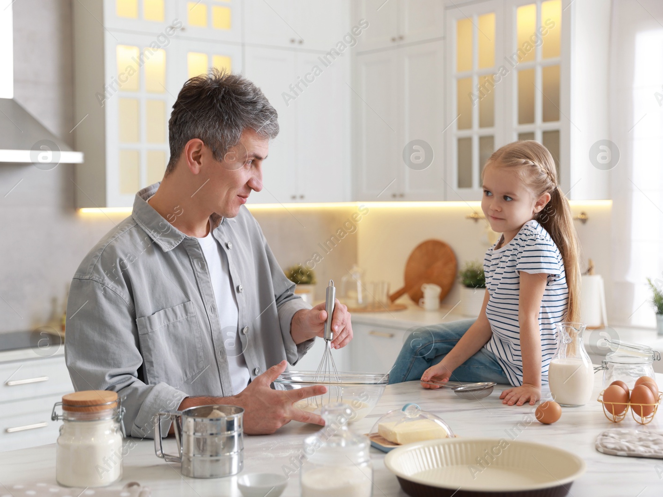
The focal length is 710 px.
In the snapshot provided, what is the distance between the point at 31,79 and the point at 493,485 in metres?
2.76

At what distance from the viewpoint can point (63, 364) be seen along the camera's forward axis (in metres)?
2.78

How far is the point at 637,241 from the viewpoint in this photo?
9.88ft

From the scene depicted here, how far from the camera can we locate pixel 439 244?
148 inches

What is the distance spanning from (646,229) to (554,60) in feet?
2.63

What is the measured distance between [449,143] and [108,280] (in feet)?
7.54

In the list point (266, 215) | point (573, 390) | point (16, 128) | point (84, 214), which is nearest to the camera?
point (573, 390)

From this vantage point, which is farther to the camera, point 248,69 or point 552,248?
point 248,69

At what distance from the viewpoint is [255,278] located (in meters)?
1.80

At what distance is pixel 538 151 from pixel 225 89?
30.1 inches

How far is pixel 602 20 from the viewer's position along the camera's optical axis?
3.00 m

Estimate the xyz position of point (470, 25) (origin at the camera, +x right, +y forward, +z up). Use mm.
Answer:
(637, 3258, 1018)

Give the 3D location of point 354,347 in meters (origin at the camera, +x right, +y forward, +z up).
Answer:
(0.12, 3.64, -0.51)

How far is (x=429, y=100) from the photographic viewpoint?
11.3ft

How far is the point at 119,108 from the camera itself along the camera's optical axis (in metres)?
2.99

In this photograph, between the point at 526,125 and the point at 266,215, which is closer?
the point at 526,125

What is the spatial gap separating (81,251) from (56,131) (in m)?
0.54

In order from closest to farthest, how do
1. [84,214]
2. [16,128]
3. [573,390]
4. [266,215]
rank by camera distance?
[573,390] → [16,128] → [84,214] → [266,215]

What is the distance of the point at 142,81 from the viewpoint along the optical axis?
3.04 metres

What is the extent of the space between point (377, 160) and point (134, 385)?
2629 millimetres

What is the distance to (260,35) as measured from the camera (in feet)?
11.2

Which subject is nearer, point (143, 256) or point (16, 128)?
point (143, 256)

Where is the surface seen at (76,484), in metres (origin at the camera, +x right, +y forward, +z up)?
(-0.36, 1.00, -0.33)
